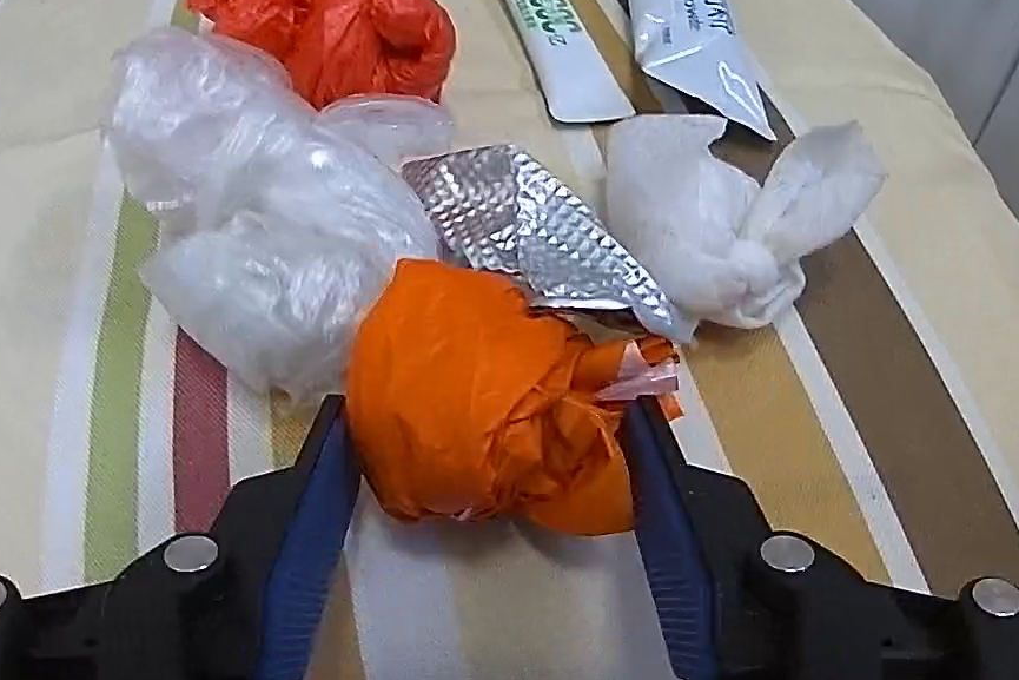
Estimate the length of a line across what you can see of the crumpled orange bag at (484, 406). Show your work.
Actual span ~ 4.3 cm
Opposite edges: (344, 371), (620, 440)
Span in the image = sqrt((620 - 344)**2 + (440 - 371)**2) = 284 px
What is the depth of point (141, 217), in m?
0.172
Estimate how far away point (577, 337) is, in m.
0.113
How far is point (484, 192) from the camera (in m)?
0.142
